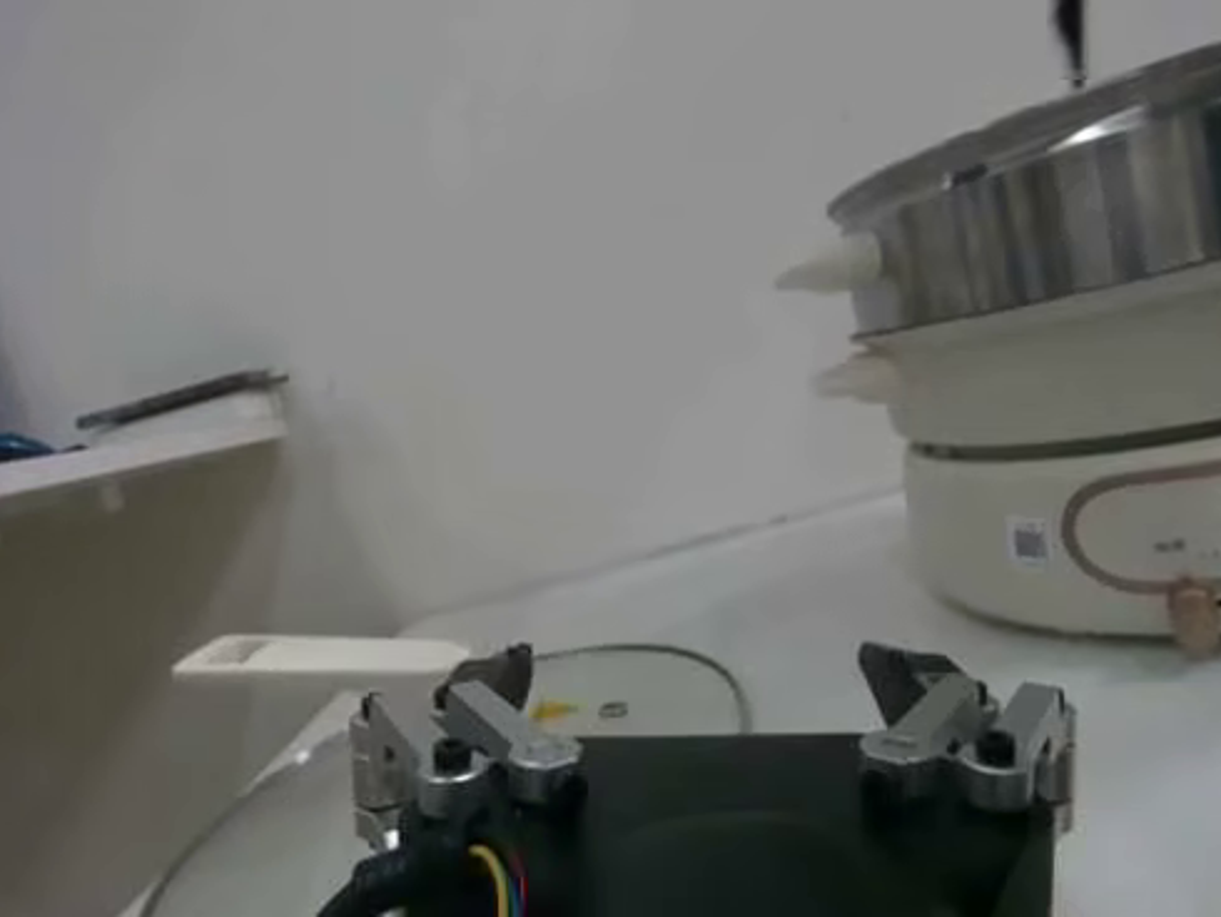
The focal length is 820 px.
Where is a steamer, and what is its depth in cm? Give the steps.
Pixel: (1172, 228)
Edge pixels: (1098, 86), (1219, 639)
Apparent span = sqrt((1219 - 1098)^2 + (639 - 86)^2) = 566 px
Actual span: about 21.3 cm
Distance = focal length * actual span / apparent span = 820 * 21.3 / 566 = 30.9 cm
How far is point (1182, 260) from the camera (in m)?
0.293
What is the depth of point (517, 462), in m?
0.770
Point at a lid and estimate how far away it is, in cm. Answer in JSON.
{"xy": [601, 676], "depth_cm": 49.5}
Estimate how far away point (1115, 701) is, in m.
0.317
